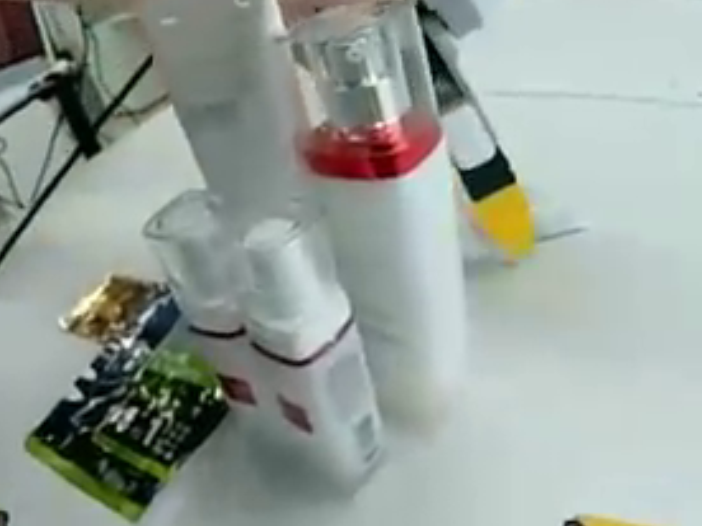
How far away from the viewer does the upright bottles at (x=311, y=288) sit in mm? Format: JSON
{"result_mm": 152}

the depth at the surface at (x=230, y=92) in mm? Format: JSON
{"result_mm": 169}

What's the 3D distance the upright bottles at (x=311, y=288) to the surface at (x=230, y=92) in mm? Format: JSON
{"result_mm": 72}

nearer the camera? the surface at (x=565, y=143) or the surface at (x=415, y=313)
Format: JSON
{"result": "surface at (x=415, y=313)"}

What is the Euclidean distance between the surface at (x=588, y=64) and the surface at (x=62, y=250) in mm? Format: JSON
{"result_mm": 594}

Are the camera and the surface at (x=47, y=280) separated by more than 300 mm? Format: JSON
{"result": true}

